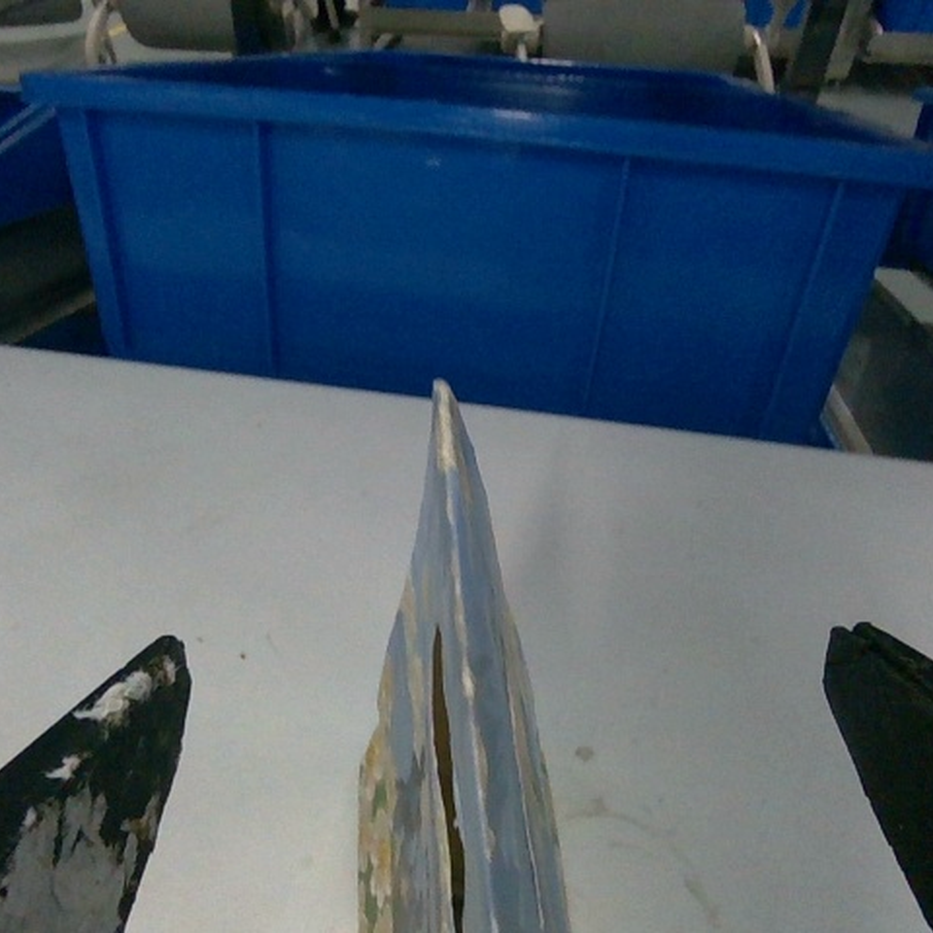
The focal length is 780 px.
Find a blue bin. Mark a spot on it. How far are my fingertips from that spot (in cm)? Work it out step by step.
Where the fingertips would meet: pixel (514, 659), depth ≈ 10.0 cm
Blue bin: pixel (624, 243), depth ≈ 39.9 cm
Ahead = object depth − fingertip depth = 39.9 − 10.0 = 29.9 cm
Right of the fingertips ≈ 8.3 cm
Down from the fingertips ≈ -14.5 cm
Straight-line distance = √(ahead² + right² + down²) = √(29.9² + 8.3² + (-14.5)²) = 34.3 cm
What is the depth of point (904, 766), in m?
0.087
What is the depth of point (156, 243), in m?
0.455
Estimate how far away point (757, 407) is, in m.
0.435
